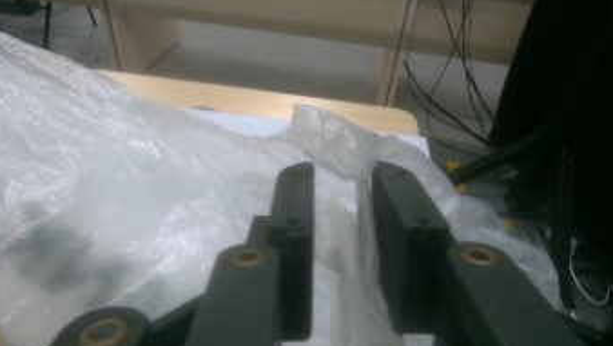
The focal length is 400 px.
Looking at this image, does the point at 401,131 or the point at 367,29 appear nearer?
the point at 401,131

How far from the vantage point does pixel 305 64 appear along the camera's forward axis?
7.373 ft

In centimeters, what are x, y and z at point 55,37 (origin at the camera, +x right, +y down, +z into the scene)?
(-141.8, -76.9, 220.6)

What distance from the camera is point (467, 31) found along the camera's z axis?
1.459 metres

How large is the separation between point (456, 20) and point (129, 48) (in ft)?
4.680

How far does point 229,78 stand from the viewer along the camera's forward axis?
6.643 feet

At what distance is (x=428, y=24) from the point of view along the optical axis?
58.88 inches

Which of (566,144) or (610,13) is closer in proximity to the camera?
(610,13)

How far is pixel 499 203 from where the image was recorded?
1369 millimetres

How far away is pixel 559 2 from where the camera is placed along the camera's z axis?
40.01 inches

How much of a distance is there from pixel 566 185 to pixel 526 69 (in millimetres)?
360

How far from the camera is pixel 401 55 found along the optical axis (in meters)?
1.595

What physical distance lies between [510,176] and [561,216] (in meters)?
0.276

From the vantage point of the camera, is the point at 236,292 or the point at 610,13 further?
the point at 610,13

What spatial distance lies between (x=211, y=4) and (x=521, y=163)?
1319mm

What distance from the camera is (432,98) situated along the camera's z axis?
196.0 centimetres

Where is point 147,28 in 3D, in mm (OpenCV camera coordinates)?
(-786, -720, 1941)

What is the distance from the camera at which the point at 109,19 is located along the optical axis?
65.58 inches

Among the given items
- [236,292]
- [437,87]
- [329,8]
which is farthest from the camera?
[437,87]

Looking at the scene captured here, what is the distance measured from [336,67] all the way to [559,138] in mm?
1357

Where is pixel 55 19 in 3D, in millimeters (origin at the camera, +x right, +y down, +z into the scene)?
(-1545, -950, 2401)

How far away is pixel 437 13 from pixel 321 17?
44.4cm

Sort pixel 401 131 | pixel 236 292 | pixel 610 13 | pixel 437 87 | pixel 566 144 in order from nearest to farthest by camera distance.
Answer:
pixel 236 292 → pixel 401 131 → pixel 610 13 → pixel 566 144 → pixel 437 87
